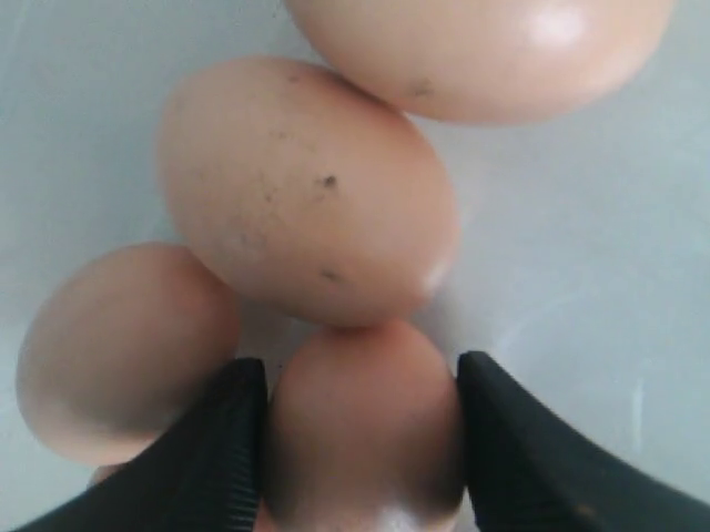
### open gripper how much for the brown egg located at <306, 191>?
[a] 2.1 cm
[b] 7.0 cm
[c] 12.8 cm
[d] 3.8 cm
d

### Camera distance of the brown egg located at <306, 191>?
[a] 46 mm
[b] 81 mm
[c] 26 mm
b

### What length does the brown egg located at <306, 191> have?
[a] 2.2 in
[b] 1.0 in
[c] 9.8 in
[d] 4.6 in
a

